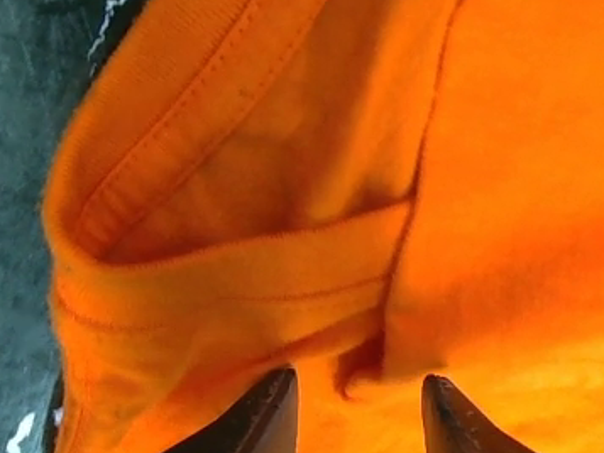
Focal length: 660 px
With respect to the fingers, the orange cloth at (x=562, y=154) is located on the right.
The along-axis distance from the fingertips to the orange cloth works out to 3 cm.
